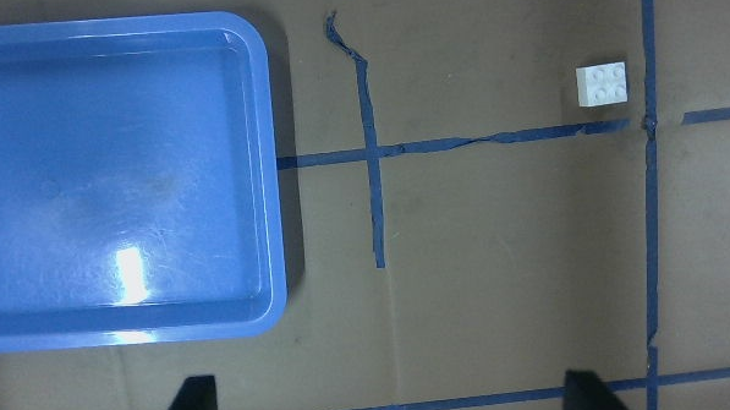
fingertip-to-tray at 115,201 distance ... 0.390 metres
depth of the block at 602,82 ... 0.457 metres
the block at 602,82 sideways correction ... right 0.195 metres
